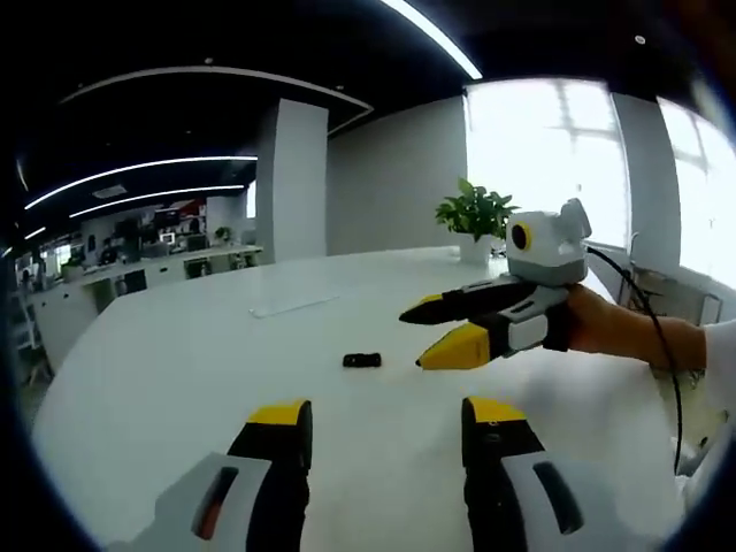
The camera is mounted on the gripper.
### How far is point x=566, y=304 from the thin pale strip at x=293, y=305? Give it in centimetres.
43.0

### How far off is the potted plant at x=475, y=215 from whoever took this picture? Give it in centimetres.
92.8

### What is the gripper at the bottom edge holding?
The gripper at the bottom edge isn't holding anything.

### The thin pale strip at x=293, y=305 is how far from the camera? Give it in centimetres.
44.7

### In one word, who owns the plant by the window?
Unknown

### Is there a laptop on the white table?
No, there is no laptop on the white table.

